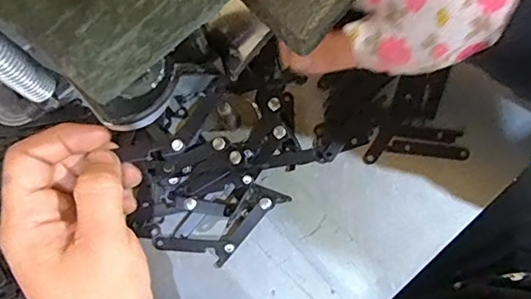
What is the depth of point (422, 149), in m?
0.334
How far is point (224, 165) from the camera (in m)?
0.309
